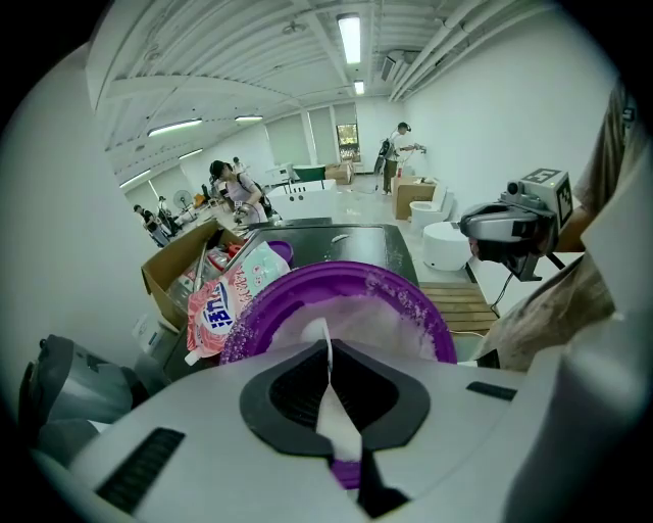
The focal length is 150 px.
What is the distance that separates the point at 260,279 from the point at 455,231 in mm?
1960

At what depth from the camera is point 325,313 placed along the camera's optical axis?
16.0 cm

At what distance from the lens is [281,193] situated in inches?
112.57

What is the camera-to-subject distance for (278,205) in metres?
2.937

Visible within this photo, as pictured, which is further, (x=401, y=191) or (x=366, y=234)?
(x=401, y=191)

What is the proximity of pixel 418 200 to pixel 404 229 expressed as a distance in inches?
22.67

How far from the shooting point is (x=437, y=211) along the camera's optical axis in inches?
72.41

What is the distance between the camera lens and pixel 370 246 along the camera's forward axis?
0.410m

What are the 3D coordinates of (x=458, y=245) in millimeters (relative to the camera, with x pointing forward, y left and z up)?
(1295, -1387, 199)

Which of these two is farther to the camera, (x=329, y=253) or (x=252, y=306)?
(x=329, y=253)

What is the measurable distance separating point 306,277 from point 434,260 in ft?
6.166

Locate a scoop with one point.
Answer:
[334,415]

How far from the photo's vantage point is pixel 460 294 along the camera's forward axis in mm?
1207

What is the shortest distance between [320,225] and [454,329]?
131.0 cm

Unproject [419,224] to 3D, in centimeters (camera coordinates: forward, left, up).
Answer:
(204.9, -142.1, 60.8)

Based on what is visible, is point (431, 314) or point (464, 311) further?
point (464, 311)

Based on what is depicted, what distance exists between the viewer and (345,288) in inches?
6.19

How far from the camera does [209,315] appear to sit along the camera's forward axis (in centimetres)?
26.2
